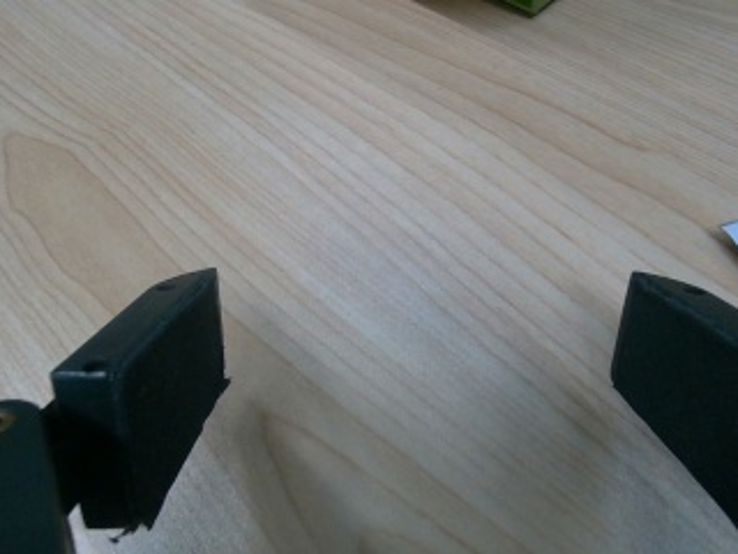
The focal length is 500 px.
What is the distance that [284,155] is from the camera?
14.9 centimetres

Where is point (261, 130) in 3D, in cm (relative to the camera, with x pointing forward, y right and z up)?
(15.6, -3.3, 4.6)

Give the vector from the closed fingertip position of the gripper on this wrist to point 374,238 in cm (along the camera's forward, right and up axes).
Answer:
(2.0, -0.7, 1.6)

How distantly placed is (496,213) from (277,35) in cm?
10.9

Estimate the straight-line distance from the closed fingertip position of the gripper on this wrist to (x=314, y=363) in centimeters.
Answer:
2.5

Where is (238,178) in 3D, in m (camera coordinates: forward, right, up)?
(0.145, -0.038, 0.028)

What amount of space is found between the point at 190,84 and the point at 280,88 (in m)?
0.031

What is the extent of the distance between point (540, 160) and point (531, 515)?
3.78 inches

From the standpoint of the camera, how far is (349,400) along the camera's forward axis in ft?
0.358

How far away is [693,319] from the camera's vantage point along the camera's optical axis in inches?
2.93

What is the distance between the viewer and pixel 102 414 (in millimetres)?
61

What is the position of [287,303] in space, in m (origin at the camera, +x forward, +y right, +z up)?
(0.122, -0.020, -0.006)

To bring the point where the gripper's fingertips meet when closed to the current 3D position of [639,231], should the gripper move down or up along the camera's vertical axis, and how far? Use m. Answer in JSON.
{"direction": "up", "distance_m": 0.018}

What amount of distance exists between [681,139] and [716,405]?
4.26 inches

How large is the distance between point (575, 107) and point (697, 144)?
1.45 inches

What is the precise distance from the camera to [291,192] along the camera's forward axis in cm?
14.1

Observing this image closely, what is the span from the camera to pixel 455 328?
0.118 m

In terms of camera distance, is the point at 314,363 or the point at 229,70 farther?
the point at 229,70

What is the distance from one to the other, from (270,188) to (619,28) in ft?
0.461

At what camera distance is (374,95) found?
0.163m

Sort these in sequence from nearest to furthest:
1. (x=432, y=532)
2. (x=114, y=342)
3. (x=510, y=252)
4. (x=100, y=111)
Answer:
(x=114, y=342) < (x=432, y=532) < (x=510, y=252) < (x=100, y=111)

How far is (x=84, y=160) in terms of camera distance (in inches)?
5.93

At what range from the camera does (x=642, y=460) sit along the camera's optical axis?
0.101 m

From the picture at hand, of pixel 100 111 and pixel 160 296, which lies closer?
pixel 160 296

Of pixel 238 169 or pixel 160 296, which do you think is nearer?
pixel 160 296

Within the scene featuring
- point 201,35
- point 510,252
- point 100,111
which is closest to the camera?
point 510,252

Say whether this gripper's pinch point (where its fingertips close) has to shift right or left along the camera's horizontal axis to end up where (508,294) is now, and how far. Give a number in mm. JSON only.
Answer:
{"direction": "right", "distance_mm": 25}
